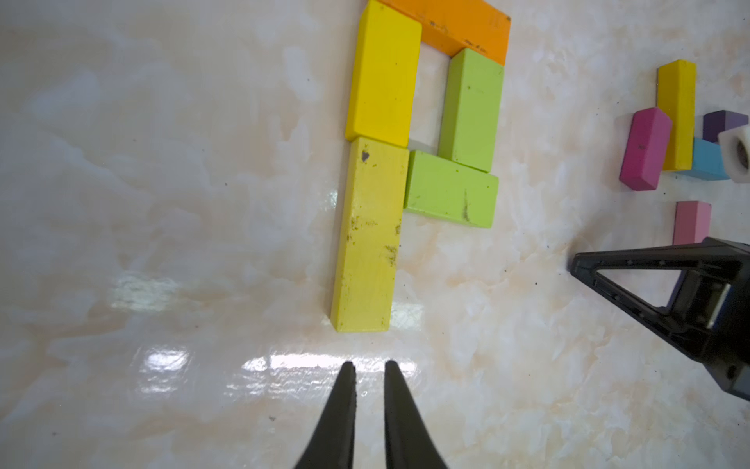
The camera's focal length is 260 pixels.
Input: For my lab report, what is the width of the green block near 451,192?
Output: approximately 3.0 cm
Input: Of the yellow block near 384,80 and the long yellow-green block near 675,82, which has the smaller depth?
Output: the yellow block
